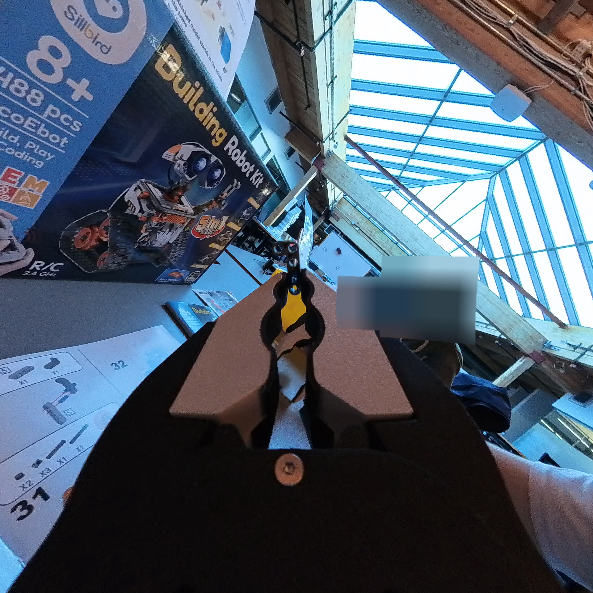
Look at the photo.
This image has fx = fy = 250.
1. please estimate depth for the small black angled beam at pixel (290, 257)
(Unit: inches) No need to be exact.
6 in or so.
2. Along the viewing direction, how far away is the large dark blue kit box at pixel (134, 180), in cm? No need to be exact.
About 21 cm from the camera.
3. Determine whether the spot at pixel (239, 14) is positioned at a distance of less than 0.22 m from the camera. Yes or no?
No.
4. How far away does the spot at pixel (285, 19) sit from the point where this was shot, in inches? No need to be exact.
About 152 in from the camera.
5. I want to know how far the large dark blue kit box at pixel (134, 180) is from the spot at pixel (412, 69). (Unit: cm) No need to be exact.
roughly 593 cm
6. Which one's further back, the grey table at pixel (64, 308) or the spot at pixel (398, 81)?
Farther: the spot at pixel (398, 81)
